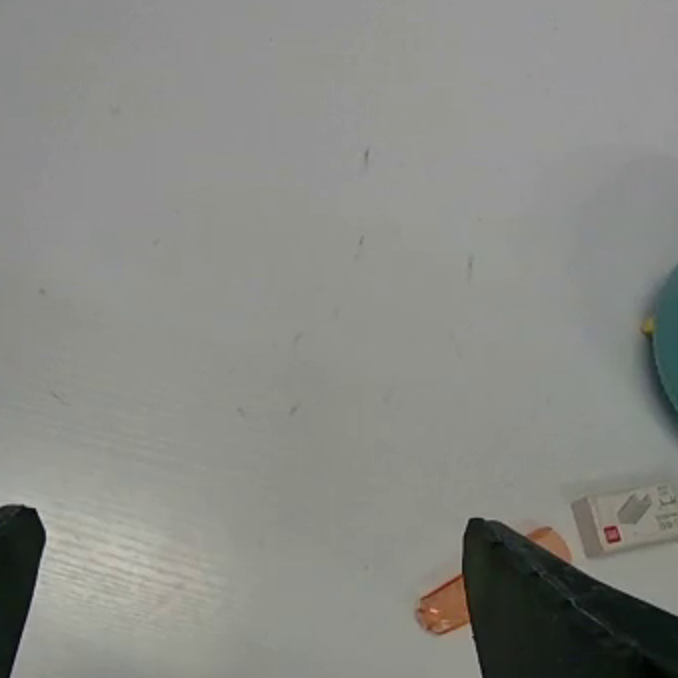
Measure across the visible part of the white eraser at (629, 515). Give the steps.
Real span ≈ 2.9 cm
Opposite edges: (624, 490), (636, 547)
Span in pixels = √((636 − 624)² + (547 − 490)²) = 58 px
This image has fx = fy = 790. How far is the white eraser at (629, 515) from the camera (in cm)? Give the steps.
Depth = focal length × real span ÷ span in pixels = 790 × 2.9 ÷ 58 = 39.5 cm
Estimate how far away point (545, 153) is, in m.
0.467
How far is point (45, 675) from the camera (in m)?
0.352
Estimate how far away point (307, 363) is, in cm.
40.9
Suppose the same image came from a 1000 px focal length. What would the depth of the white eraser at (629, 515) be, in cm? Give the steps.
Depth = focal length × real span ÷ span in pixels = 1000 × 2.9 ÷ 58 = 50.0 cm
